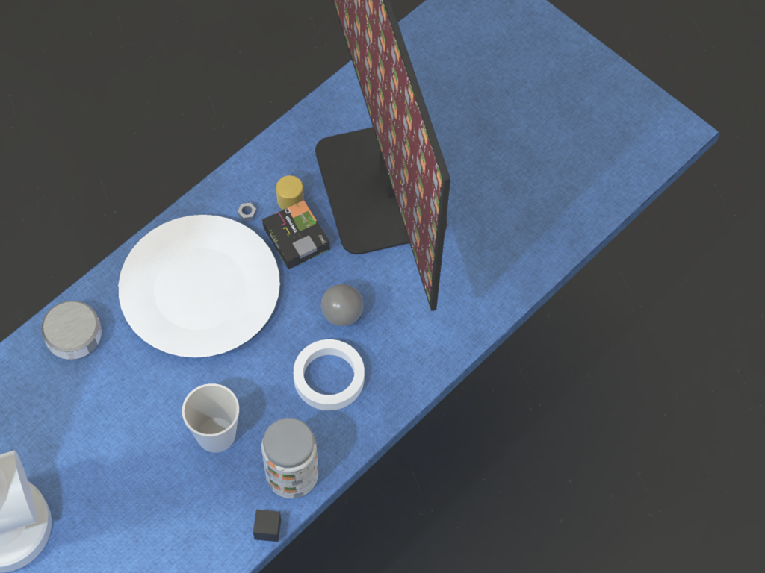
The estimated depth of the ball at (342, 304) from the camera is 2.2 metres.
The estimated depth of the cup at (211, 416) from the camera is 2.1 metres.
The estimated depth of the nut at (244, 208) from the camera is 2.3 metres.
The estimated depth of the can at (71, 330) from the camera is 2.2 metres.
The estimated depth of pixel (349, 99) from the camera is 2.4 metres.
The estimated depth of pixel (695, 377) from the camera is 2.9 metres.
